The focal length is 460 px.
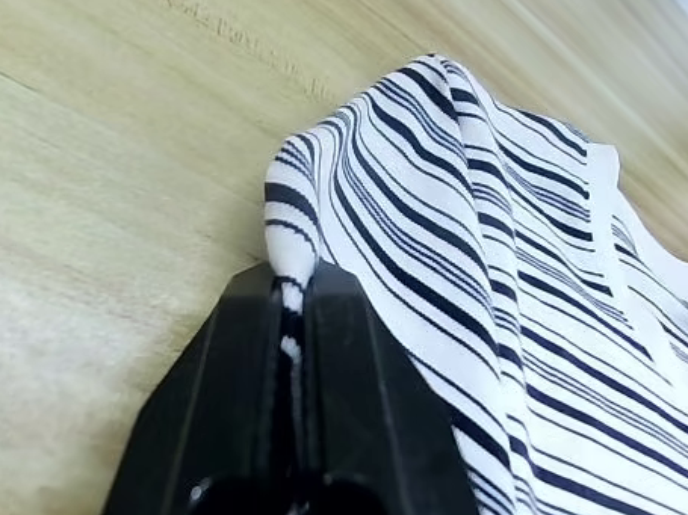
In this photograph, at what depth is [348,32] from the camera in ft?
0.500

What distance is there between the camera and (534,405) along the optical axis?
127 millimetres

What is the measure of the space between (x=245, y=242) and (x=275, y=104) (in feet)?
0.142

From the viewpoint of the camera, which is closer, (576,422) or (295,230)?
(295,230)

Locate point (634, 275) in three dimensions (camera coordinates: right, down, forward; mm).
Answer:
(121, 7, 201)

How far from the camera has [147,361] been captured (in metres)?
0.079

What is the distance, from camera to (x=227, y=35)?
0.386 ft

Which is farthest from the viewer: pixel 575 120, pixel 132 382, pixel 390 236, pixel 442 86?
pixel 575 120

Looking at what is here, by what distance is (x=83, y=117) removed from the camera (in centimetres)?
8.7

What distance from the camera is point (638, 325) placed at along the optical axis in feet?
0.607

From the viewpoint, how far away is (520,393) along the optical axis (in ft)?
0.395

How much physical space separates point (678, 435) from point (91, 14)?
0.221 m

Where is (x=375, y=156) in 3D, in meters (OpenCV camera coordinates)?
(0.009, -0.028, 0.125)

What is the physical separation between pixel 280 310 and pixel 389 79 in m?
0.099

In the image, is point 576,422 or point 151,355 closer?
point 151,355

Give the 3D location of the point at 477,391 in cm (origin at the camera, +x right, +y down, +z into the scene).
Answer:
(2.9, 3.0, 10.4)

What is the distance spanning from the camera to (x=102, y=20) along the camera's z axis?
9.7cm

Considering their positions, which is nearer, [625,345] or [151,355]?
[151,355]

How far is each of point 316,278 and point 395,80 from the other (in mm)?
90

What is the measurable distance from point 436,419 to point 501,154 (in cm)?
12.8

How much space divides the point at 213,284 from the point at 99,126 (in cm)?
3.9

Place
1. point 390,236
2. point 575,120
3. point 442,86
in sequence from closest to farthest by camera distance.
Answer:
point 390,236
point 442,86
point 575,120

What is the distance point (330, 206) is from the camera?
0.107m
